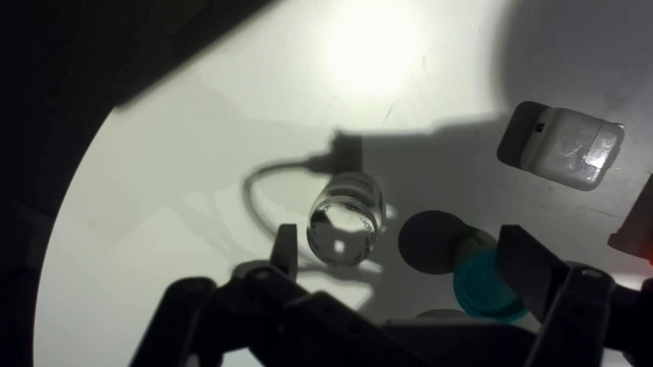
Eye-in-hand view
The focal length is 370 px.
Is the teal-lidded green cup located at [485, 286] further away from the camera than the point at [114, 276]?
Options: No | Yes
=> No
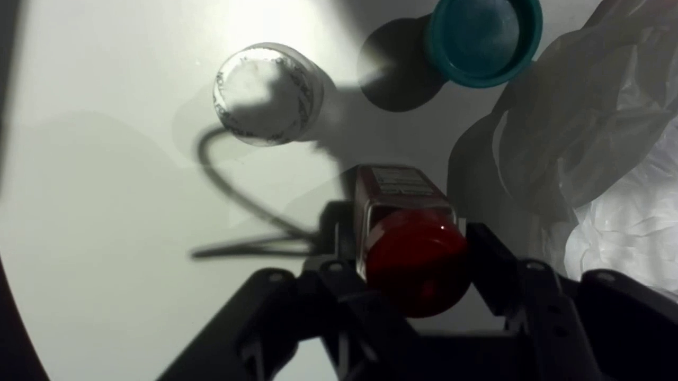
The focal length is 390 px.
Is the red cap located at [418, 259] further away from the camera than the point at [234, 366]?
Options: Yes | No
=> Yes
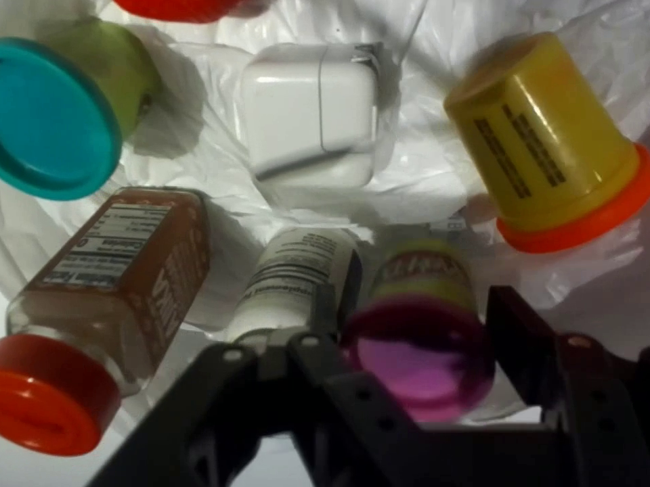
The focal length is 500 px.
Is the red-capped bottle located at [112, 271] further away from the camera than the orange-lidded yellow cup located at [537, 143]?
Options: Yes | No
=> Yes
